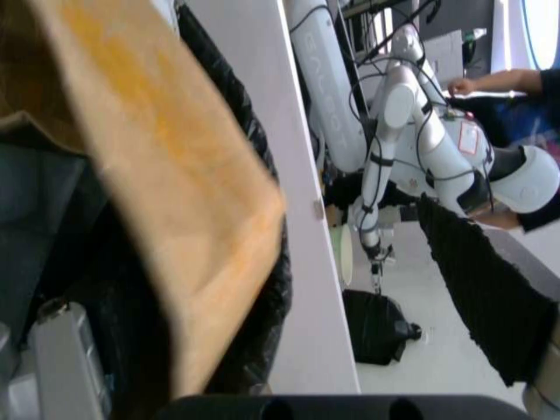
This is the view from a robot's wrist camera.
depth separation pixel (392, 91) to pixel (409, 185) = 0.256 meters
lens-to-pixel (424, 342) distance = 1.362 meters
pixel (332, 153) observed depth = 1.052 meters
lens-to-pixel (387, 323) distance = 1.408 meters
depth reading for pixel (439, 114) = 1.010 meters
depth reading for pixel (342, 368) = 1.008 meters
